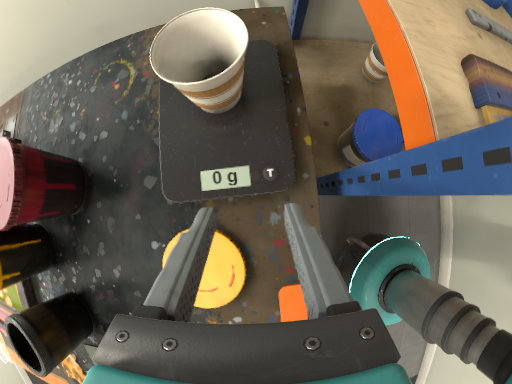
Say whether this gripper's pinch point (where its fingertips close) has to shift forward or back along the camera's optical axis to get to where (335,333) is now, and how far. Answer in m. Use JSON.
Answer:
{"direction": "back", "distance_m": 0.117}

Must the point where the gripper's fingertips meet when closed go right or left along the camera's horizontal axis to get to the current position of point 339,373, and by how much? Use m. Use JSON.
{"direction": "right", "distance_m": 0.023}

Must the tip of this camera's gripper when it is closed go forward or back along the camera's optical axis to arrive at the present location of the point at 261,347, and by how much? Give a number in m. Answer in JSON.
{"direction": "back", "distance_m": 0.119}

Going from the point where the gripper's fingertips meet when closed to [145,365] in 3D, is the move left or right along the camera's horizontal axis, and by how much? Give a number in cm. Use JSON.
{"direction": "left", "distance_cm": 2.3}

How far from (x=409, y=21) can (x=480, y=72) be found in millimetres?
74

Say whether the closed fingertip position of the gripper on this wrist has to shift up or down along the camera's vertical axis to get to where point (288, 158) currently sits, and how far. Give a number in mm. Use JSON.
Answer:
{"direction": "up", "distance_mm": 58}

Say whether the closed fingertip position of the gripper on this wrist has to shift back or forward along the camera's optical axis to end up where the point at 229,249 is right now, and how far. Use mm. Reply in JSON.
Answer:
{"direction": "forward", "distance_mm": 113}

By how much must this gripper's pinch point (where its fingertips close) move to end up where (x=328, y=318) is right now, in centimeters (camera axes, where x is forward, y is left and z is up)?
(-11.2, -2.5, -1.8)

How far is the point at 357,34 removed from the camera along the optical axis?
1.721 feet

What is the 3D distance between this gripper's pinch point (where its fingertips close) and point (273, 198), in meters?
0.129

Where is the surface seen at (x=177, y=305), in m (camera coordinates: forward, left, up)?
(0.076, 0.029, -0.043)

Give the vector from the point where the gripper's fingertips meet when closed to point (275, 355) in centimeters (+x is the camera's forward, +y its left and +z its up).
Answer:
(-12.1, -0.9, -2.2)

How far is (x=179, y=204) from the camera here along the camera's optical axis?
295 mm

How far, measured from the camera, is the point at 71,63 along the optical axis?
0.305 metres

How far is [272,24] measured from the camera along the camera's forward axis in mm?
297

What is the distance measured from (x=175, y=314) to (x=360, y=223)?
3.730ft

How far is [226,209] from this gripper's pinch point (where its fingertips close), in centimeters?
13.1

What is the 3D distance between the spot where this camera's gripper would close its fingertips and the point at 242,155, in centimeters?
12.6

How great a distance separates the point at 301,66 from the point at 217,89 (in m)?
0.462

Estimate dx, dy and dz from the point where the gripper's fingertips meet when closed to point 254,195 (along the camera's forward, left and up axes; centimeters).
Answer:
(12.6, -0.3, 1.3)
